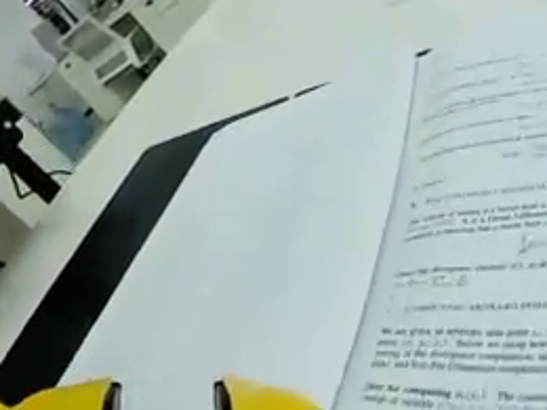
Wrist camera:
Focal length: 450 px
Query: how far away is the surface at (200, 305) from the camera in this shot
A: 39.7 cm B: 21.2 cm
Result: B: 21.2 cm
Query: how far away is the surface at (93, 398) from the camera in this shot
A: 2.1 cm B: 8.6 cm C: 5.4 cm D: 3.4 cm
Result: B: 8.6 cm
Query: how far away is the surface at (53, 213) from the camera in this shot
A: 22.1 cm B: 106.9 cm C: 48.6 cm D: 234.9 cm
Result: C: 48.6 cm
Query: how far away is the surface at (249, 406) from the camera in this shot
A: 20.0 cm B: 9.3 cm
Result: B: 9.3 cm
